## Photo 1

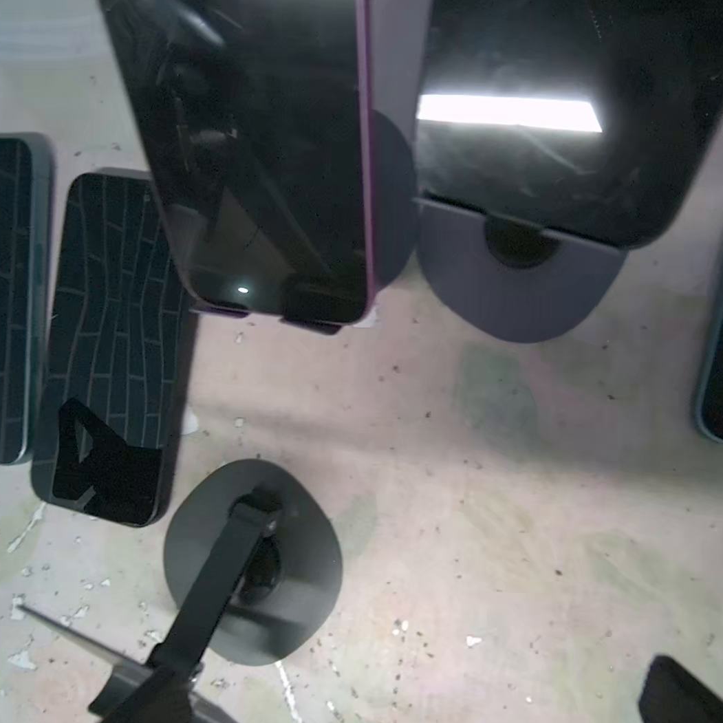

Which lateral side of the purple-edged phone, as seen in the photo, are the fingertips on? right
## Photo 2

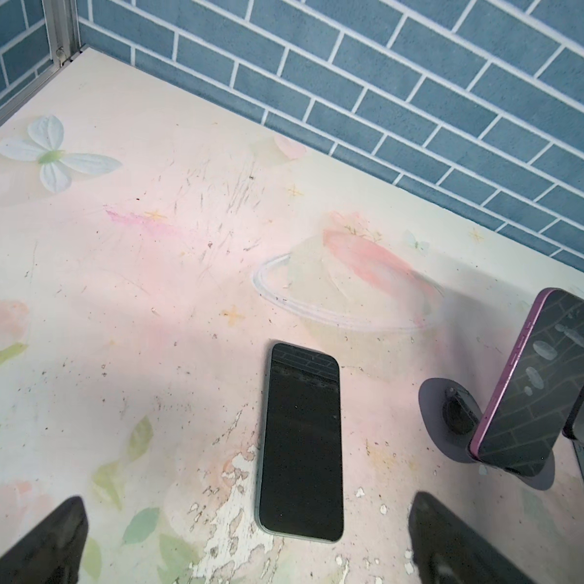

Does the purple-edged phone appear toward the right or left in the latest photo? right
